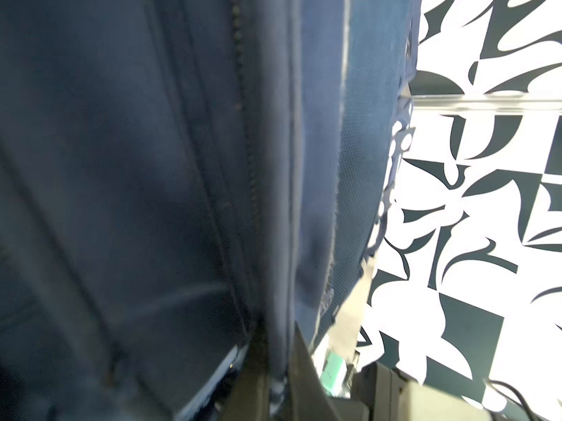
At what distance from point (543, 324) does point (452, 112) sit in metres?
0.524

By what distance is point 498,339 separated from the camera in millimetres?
591

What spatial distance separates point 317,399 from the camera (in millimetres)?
64

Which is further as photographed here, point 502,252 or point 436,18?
point 502,252

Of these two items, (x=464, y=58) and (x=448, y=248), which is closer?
(x=464, y=58)

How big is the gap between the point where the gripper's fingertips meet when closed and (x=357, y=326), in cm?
66.1

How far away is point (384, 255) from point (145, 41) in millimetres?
796

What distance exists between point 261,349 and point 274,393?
0.036ft

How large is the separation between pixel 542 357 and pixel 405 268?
306mm

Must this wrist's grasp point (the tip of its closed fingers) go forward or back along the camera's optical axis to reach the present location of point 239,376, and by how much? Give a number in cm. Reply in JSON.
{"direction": "back", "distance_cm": 3.3}

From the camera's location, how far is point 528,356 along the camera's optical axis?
56.2 centimetres

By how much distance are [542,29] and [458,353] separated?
2.210ft

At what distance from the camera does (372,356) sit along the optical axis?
2.431 feet

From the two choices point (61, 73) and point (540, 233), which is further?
point (540, 233)

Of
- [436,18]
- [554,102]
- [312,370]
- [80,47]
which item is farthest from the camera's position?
[554,102]

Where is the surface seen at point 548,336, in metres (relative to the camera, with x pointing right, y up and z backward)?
(0.591, -0.263, -0.547)

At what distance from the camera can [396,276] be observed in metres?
0.720

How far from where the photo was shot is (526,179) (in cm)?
58.2

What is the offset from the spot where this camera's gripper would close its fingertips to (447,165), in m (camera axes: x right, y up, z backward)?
(0.469, 0.168, -0.575)

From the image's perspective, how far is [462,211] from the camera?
64.6cm

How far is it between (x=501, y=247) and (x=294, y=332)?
75.1 centimetres

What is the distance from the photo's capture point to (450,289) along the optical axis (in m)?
0.649

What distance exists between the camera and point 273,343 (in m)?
0.074

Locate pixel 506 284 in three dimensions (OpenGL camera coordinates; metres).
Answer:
(0.544, -0.166, -0.589)

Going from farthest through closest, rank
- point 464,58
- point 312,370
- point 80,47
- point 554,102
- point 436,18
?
1. point 554,102
2. point 464,58
3. point 436,18
4. point 312,370
5. point 80,47

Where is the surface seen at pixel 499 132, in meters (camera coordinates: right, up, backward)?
(0.560, 0.189, -0.614)

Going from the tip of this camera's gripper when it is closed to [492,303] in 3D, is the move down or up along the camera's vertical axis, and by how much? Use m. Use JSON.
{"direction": "down", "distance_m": 0.166}
